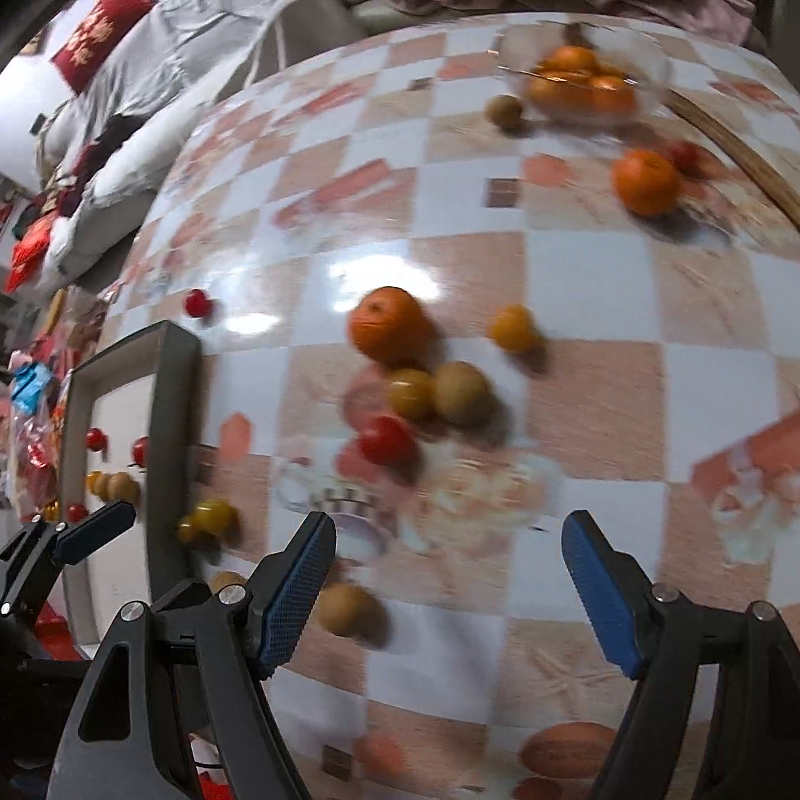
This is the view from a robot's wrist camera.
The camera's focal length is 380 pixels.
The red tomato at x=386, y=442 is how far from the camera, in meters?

Close to 0.159 meters.

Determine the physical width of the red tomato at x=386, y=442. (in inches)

About 0.9 inches across.

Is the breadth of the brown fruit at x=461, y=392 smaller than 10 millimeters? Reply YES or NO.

NO

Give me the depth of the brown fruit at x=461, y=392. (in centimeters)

It's about 14.9 centimeters away.

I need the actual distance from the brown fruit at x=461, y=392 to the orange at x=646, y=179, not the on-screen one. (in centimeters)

That's roughly 14.3 centimeters.

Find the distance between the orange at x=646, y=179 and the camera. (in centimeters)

Roughly 14.0 centimeters from the viewpoint.

